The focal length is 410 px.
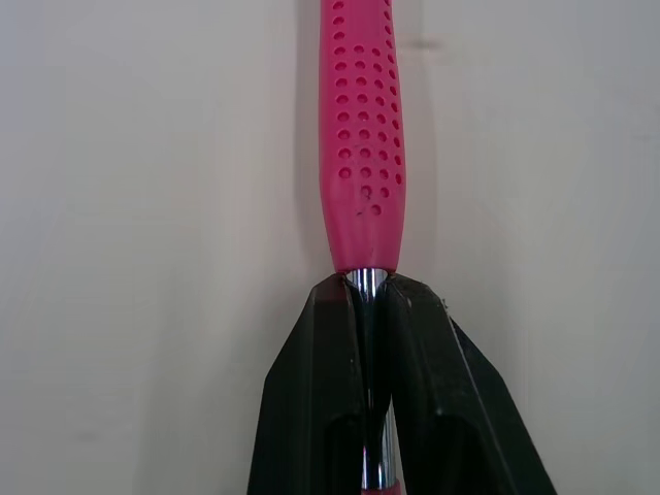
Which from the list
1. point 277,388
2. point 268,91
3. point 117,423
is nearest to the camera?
point 277,388

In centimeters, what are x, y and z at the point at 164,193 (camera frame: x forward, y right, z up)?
(10.4, -4.3, 1.4)

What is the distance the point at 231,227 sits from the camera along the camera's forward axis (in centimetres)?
10.3

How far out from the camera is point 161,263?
10.0 cm

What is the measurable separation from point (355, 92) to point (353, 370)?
0.070 m

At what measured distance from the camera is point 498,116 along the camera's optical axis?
4.72 inches

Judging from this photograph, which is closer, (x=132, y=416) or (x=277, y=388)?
(x=277, y=388)

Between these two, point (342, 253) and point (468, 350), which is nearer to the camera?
point (468, 350)

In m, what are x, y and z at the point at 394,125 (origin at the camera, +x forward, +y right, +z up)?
(0.104, 0.016, 0.032)

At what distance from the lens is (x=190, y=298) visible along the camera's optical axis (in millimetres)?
98

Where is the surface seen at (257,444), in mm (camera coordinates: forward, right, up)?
(57, -11, -28)

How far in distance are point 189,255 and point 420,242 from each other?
2.31 inches

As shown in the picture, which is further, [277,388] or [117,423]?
[117,423]

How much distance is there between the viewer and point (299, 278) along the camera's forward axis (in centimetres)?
10.1

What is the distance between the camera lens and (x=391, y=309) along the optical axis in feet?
0.267

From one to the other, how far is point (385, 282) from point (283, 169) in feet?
0.132

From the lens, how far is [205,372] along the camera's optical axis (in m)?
0.095

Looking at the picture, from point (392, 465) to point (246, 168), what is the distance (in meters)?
0.078

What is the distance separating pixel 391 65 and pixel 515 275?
0.214ft

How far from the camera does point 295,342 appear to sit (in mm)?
71

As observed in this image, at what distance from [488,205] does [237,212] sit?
0.222 ft

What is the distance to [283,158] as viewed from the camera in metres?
0.107

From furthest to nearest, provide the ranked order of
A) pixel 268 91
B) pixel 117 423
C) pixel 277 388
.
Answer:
pixel 268 91 > pixel 117 423 > pixel 277 388
